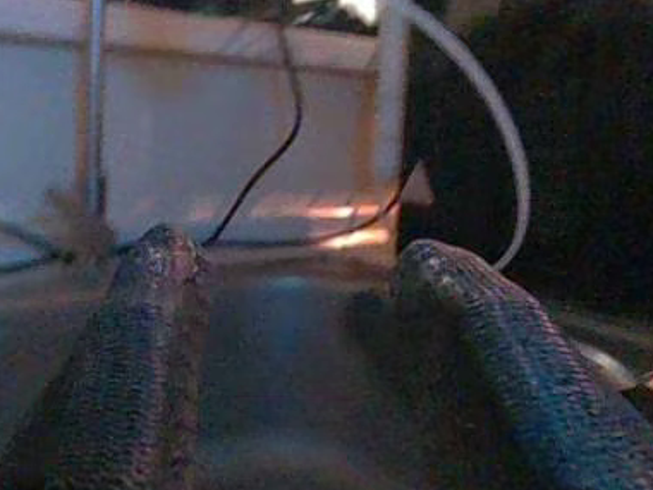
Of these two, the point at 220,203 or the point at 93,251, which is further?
the point at 220,203

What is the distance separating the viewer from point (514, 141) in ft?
1.723

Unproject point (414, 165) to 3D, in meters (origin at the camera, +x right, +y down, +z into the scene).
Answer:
(0.082, -0.076, 0.680)

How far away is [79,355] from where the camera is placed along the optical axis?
0.231 feet

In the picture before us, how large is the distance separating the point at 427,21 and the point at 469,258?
16.87 inches

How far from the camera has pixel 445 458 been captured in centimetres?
8.3

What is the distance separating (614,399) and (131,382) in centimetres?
4.6

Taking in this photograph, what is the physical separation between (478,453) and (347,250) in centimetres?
66.1

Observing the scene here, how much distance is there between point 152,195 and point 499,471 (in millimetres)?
602

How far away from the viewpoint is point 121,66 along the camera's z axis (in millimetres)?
602

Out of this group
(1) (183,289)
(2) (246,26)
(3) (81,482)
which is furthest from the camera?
(2) (246,26)

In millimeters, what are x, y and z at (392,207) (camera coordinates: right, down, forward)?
(63, -37, 698)

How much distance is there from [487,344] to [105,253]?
55.1 cm

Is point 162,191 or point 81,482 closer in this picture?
point 81,482

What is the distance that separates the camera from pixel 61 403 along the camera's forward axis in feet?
0.218

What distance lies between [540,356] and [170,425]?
38mm

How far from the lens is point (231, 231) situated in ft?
2.313

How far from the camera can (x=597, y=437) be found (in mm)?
65

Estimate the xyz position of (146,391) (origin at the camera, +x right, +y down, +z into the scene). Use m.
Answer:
(-0.017, 0.014, 0.066)

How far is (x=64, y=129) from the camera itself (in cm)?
57.4

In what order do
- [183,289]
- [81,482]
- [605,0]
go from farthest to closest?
1. [605,0]
2. [183,289]
3. [81,482]

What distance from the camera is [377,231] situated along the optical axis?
31.80 inches

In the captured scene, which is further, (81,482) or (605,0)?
(605,0)
